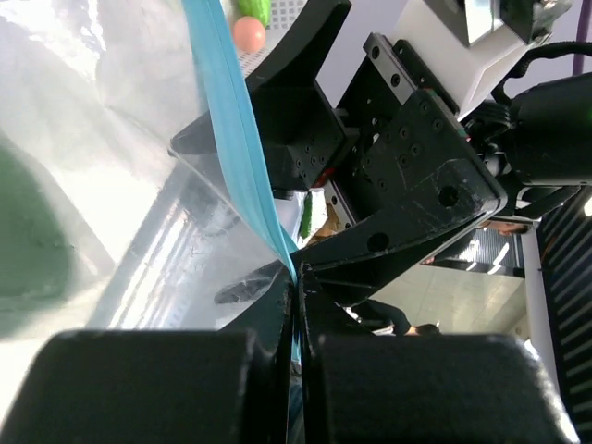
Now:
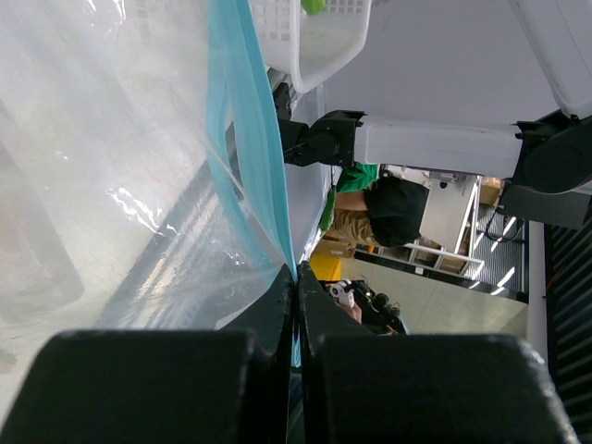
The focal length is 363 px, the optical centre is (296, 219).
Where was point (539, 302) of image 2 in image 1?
[536, 275]
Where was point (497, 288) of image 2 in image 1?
[493, 266]
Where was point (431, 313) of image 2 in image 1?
[432, 299]
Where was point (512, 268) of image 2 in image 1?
[506, 245]
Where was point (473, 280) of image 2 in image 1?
[469, 262]
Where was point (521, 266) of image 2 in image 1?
[514, 242]
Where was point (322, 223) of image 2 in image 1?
[302, 230]
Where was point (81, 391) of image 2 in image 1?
on the gripper
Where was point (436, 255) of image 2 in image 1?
hidden
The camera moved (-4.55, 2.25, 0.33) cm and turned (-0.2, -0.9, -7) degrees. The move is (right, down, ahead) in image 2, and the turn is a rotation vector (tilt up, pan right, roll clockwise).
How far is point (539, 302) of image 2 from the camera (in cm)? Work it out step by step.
Match in image 1: (536, 275)
Lens distortion: small
With the camera's turn undone = (536, 275) rotated by (0.2, 0.9, 7) degrees = (535, 304)
Shift in x = 535 - 539 = -4 px, too small to triangulate
Depth ≈ 388.6 cm
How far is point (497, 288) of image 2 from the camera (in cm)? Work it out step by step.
Match in image 1: (493, 266)
Lens distortion: small
With the camera's turn undone = (493, 266) rotated by (0.2, 0.9, 7) degrees = (493, 289)
Shift in x = 493 - 497 = -4 px, too small to triangulate
Depth ≈ 409.2 cm
